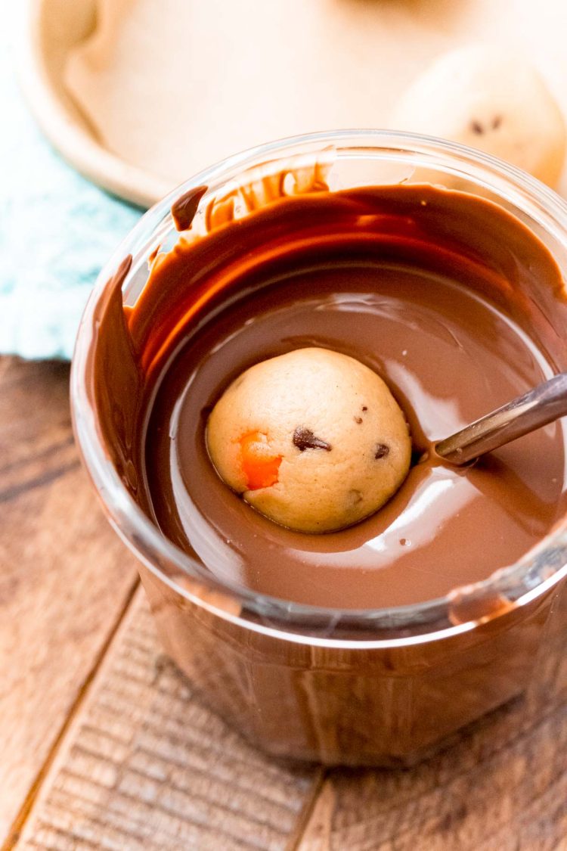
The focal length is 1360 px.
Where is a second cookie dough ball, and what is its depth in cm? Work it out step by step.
Position in the image: (310, 440)
Opposite edges: (210, 416), (409, 462)
Size in pixels = √((409 - 210)² + (462 - 416)²) = 204 px
True size ≈ 3.2 cm
Depth = focal length · true size / size in pixels = 1360 · 3.2 / 204 = 21.3 cm
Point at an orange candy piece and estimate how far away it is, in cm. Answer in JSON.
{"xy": [258, 461], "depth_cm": 21.4}
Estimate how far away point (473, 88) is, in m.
0.280
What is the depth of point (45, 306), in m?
0.279
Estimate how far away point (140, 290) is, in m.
0.226
